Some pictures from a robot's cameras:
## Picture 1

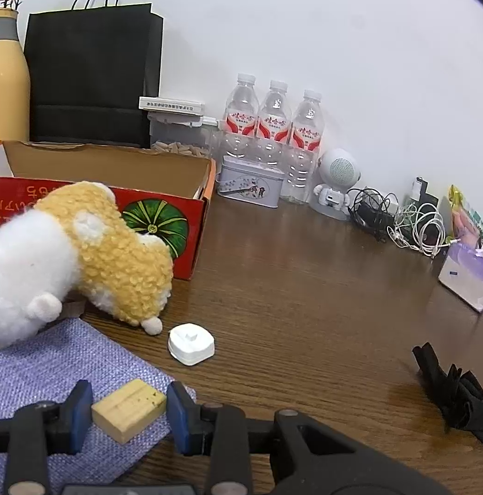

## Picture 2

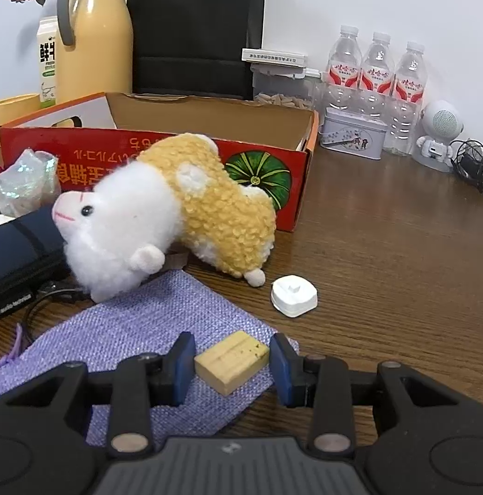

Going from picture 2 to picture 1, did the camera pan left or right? Right.
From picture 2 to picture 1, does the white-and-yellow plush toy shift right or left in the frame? Left.
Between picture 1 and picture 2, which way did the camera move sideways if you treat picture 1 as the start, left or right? Left.
